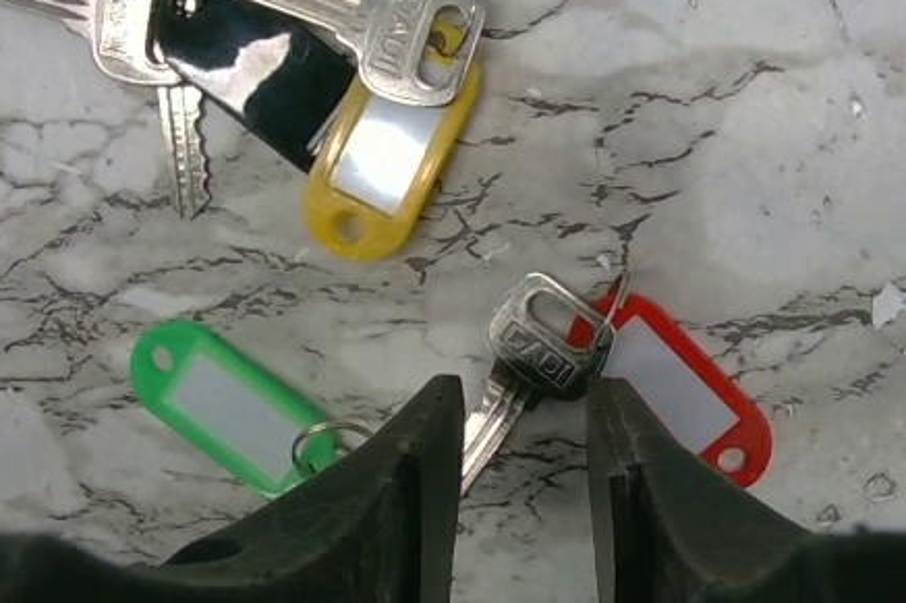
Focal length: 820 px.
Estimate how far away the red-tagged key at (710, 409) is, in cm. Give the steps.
Real size ≈ 4.1 cm
Opposite edges: (615, 326), (768, 460)
Apparent size = sqrt((768 - 615)^2 + (460 - 326)^2) = 203 px
Distance = focal length * real size / apparent size = 820 * 4.1 / 203 = 16.6 cm
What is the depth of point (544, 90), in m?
0.156
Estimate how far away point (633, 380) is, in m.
0.163
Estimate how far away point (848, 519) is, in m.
0.166
